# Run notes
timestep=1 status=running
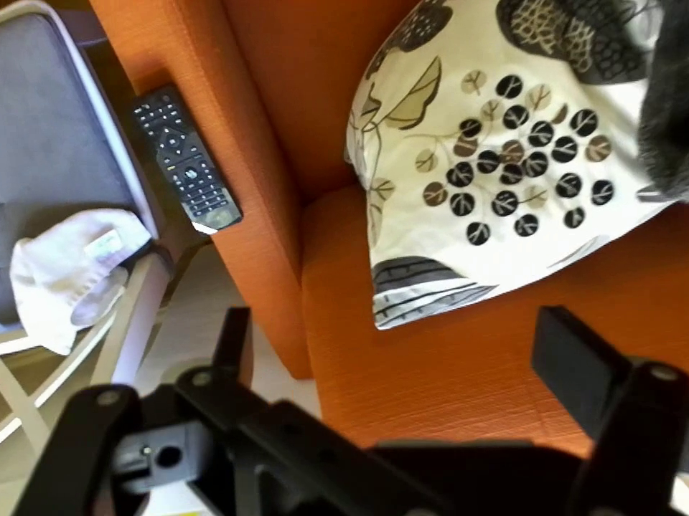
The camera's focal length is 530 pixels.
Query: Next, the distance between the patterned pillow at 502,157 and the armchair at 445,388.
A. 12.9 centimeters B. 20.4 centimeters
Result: B
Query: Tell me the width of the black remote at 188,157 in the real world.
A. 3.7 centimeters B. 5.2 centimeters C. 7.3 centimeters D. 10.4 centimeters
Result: B
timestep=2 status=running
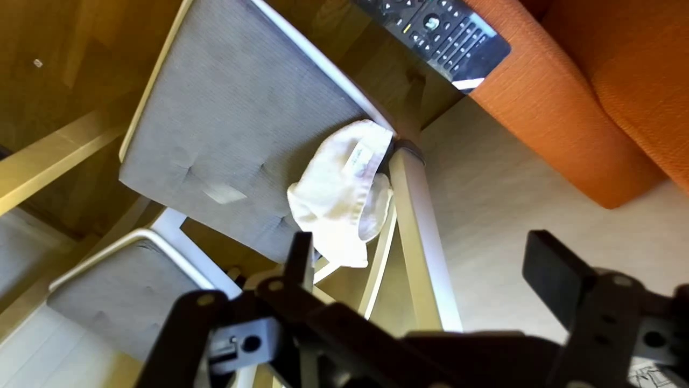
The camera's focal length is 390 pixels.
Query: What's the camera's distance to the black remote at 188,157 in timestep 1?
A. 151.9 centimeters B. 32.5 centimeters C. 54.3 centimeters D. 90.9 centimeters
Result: C
